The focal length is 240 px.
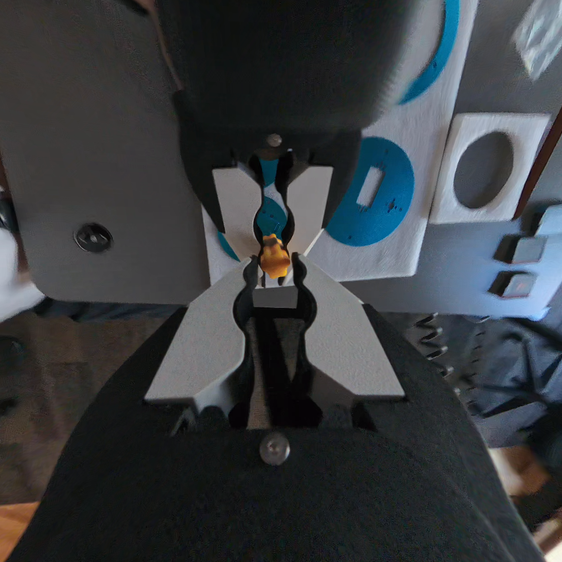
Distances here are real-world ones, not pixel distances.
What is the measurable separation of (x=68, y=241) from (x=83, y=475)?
280 millimetres

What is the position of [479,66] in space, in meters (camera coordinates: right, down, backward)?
(0.209, -0.226, -0.257)

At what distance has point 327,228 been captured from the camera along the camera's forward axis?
293 millimetres

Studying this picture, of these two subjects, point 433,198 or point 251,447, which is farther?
point 433,198

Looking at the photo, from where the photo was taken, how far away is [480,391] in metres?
1.734

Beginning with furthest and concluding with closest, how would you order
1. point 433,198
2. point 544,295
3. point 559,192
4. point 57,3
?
point 544,295, point 559,192, point 433,198, point 57,3

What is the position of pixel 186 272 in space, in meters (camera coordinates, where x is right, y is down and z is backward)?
(-0.112, -0.010, -0.287)

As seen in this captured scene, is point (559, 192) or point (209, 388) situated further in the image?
point (559, 192)

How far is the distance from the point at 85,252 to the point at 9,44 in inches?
6.67

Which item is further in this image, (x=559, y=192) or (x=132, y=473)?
(x=559, y=192)

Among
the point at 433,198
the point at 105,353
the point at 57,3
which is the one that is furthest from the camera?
the point at 105,353

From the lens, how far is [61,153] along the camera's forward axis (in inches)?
8.66

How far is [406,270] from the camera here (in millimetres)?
344

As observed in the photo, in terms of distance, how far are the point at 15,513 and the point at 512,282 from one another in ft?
8.106

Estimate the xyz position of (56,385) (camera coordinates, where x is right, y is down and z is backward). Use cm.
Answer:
(-100.9, 46.9, -109.5)

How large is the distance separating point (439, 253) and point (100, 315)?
567mm

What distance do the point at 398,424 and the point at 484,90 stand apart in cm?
37.4

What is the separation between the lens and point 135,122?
0.725 feet

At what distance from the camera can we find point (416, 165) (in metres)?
0.285

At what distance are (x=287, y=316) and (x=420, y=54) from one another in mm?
989

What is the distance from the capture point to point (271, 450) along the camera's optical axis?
0.175ft

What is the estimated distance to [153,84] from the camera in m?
0.212

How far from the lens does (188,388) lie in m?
0.066
